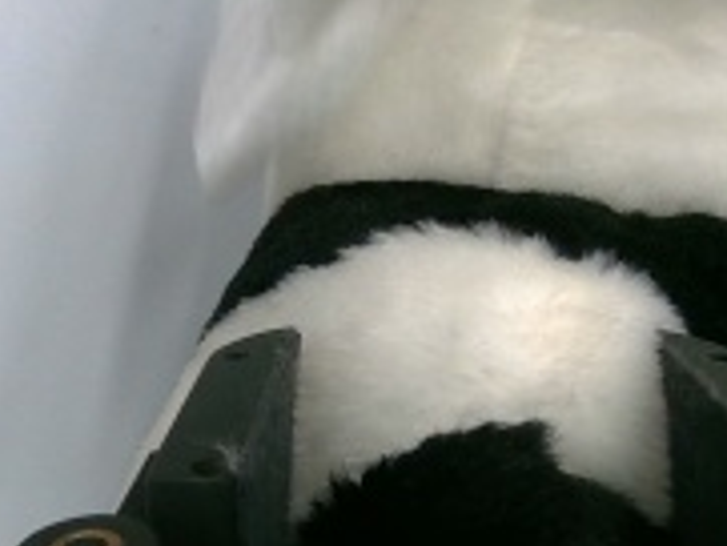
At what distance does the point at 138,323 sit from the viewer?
0.237 metres

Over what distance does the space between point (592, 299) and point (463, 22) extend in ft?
0.213

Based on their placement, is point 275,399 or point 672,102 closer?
point 275,399

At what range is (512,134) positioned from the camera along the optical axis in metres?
0.154

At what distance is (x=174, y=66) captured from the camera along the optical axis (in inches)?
10.66

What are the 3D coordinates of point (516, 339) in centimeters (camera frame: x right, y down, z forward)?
(2.2, 1.0, 12.6)

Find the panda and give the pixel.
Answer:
[548, 82]

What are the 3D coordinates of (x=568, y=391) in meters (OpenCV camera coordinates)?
(0.023, 0.013, 0.095)

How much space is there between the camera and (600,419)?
95mm

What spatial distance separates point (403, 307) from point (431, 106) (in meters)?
0.053

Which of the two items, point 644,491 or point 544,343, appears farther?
point 544,343

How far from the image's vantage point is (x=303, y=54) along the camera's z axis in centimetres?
16.2

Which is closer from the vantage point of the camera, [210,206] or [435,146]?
[435,146]

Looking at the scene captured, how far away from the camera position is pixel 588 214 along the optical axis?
0.137m

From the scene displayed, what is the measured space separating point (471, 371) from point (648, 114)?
0.198 ft

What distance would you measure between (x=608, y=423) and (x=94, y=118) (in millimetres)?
207

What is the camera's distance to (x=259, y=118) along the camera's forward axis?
0.166 metres

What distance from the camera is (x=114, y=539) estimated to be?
6.6 cm
